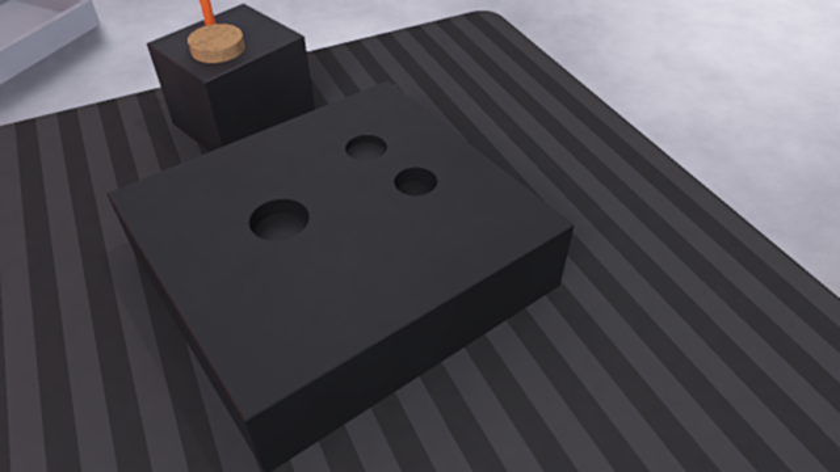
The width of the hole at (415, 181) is 1.9 centimetres.
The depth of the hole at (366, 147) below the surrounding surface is 0.4 centimetres.
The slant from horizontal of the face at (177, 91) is 90 degrees.
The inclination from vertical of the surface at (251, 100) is 0 degrees.
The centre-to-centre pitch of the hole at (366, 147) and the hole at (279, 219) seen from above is 5.7 centimetres.
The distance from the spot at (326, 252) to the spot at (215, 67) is 13.0 centimetres.
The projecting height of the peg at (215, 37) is 0.7 centimetres.
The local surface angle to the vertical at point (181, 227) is 90 degrees.
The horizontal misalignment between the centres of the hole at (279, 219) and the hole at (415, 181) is 6.0 centimetres.
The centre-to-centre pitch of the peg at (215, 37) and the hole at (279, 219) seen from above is 12.0 centimetres.
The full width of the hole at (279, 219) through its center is 2.4 centimetres.
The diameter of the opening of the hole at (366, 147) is 1.9 centimetres.
